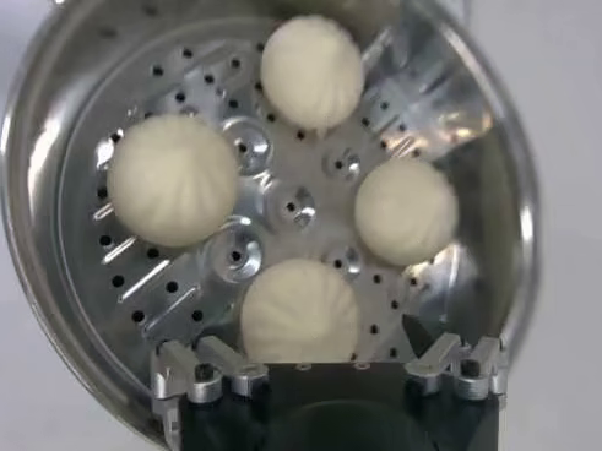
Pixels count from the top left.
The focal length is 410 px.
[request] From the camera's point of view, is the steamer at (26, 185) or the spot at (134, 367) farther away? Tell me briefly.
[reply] The farther one is the spot at (134, 367).
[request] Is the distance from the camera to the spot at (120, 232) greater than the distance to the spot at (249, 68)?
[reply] No.
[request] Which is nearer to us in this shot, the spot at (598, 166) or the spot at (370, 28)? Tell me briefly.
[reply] The spot at (370, 28).
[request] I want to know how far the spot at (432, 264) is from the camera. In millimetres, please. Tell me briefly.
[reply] It's 304 millimeters away.
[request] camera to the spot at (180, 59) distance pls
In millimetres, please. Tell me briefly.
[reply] Somewhere near 276 millimeters.
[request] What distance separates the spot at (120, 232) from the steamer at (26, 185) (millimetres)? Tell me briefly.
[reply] Looks like 74 millimeters.
